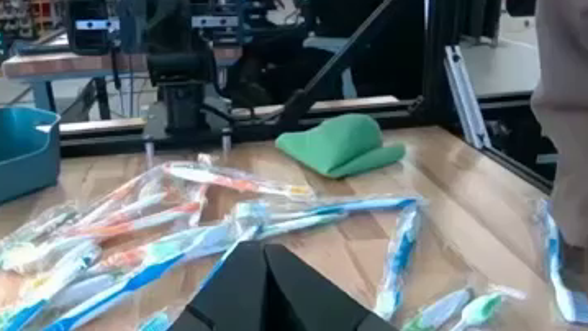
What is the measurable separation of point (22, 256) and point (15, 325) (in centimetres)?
11.7

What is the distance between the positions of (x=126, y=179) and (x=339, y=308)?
59.8 cm

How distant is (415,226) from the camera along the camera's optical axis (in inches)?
19.81

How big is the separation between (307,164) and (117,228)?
25.6 cm

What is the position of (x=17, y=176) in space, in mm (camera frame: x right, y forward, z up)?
(-320, 575, -12)

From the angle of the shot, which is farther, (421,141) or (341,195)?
(421,141)

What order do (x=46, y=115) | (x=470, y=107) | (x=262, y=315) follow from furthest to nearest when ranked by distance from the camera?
1. (x=470, y=107)
2. (x=46, y=115)
3. (x=262, y=315)

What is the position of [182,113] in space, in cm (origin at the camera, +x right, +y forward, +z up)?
(-15.7, 73.3, 7.2)

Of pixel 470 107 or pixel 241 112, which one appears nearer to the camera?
pixel 470 107

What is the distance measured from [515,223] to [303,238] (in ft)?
0.641

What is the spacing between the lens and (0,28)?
4677 mm

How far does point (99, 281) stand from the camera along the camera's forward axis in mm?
410

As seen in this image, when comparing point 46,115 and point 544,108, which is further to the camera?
point 46,115

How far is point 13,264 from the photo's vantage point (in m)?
0.444

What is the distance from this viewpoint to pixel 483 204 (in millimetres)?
561

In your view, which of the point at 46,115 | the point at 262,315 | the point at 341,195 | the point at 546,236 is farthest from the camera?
the point at 46,115

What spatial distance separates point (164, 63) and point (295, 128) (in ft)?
0.680

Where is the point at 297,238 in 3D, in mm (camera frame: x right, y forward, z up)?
(1, 499, -68)

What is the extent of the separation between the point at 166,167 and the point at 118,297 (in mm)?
269

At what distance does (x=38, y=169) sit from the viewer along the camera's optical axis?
1.952 ft

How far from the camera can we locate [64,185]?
0.623 meters

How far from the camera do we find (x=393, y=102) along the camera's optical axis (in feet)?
2.803

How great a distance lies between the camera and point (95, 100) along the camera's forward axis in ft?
8.427
